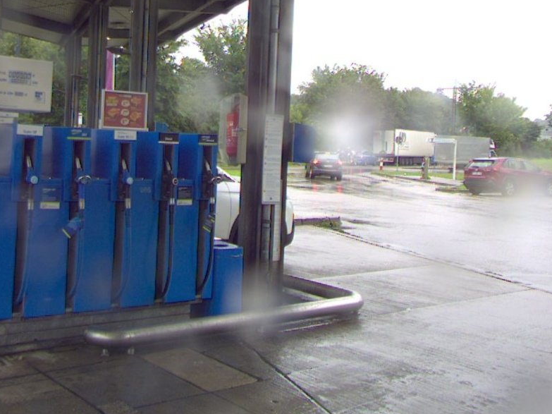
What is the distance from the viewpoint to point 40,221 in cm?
478

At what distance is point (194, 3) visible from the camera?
61.9 feet

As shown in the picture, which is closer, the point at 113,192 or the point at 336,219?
the point at 113,192

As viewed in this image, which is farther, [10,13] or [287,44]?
[10,13]

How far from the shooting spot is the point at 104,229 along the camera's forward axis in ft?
16.9

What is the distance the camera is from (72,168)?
486 cm

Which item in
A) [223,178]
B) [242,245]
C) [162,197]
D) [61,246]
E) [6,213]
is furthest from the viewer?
[223,178]

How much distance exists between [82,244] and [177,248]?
0.86 meters

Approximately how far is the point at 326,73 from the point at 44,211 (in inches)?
2992

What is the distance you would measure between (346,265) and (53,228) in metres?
4.73

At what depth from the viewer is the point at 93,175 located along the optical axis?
16.5ft

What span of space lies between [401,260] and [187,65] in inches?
1858

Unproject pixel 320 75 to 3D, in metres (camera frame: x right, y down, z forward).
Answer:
(4.76, -14.00, 78.51)

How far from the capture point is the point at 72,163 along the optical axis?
4.89 meters

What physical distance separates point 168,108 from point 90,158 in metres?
50.0

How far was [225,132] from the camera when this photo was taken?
20.9ft

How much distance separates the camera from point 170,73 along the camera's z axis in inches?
2031

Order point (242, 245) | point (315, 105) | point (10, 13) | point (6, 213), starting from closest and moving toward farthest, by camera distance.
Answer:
point (6, 213) < point (242, 245) < point (10, 13) < point (315, 105)

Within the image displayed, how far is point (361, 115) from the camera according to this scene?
80.3m

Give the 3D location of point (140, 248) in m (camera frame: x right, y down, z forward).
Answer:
(-1.06, 0.32, 5.38)

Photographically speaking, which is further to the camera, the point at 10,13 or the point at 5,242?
the point at 10,13

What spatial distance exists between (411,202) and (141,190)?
15.4m

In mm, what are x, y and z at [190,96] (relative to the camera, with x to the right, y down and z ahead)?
(-7370, -9092, 59314)
